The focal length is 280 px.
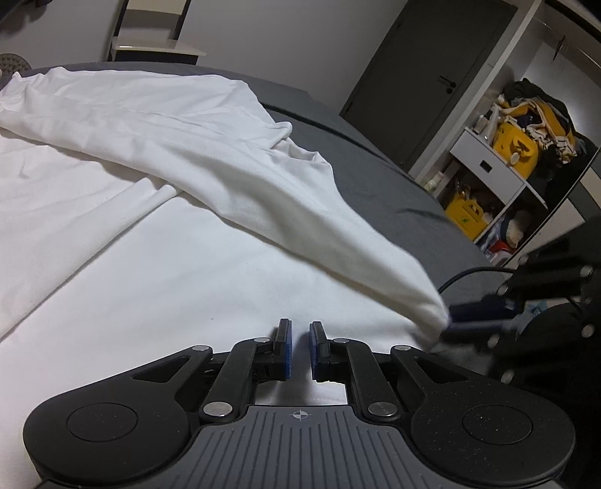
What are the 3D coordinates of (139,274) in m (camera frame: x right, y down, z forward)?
(-0.087, 0.007, 0.134)

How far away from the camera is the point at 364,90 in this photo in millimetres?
2098

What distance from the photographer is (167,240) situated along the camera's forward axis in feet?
0.516

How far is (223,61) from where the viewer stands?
1.378 meters

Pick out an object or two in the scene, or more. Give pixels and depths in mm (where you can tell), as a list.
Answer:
- chair (150,38)
- white garment (158,271): 141 mm
- grey bed cover (376,177): 413 mm
- dark door (432,75): 1653 mm
- black cable (466,273)

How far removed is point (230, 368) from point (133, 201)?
5.28 inches

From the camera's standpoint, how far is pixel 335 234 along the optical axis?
0.190 m

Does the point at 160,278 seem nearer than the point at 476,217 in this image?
Yes

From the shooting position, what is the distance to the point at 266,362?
100 millimetres

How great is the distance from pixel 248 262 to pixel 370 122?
2.395 meters

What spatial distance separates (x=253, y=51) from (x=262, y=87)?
1.361 metres

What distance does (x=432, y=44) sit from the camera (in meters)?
1.549

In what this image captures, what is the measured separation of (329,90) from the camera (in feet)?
6.746

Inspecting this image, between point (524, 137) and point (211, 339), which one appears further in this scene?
point (524, 137)

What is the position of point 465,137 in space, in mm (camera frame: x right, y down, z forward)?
(976, -733, 1332)

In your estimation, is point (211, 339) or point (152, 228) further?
point (152, 228)

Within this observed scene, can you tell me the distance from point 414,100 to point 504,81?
32.80 inches

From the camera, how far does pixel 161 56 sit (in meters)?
0.812
